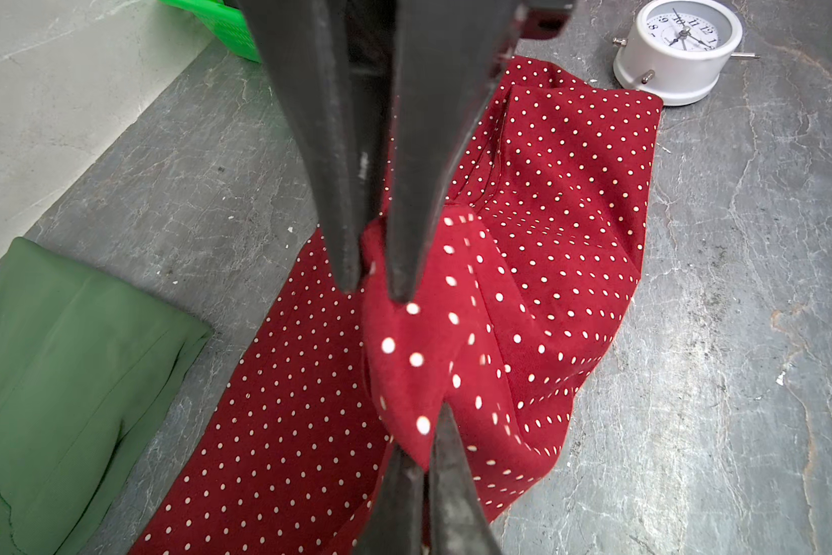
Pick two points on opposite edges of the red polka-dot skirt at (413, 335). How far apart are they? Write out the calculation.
Real size ≈ 23.2 cm
Endpoints: (293, 267), (567, 423)
Size in pixels = √((567 - 293)² + (423 - 267)²) = 315 px
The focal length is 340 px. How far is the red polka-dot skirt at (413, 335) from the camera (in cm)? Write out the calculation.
Depth = focal length × real size / size in pixels = 340 × 23.2 / 315 = 25.0 cm
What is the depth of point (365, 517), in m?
0.193
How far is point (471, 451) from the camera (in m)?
0.108
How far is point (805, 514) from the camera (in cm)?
18.4
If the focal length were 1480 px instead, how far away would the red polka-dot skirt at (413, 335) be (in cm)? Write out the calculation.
Depth = focal length × real size / size in pixels = 1480 × 23.2 / 315 = 109.0 cm
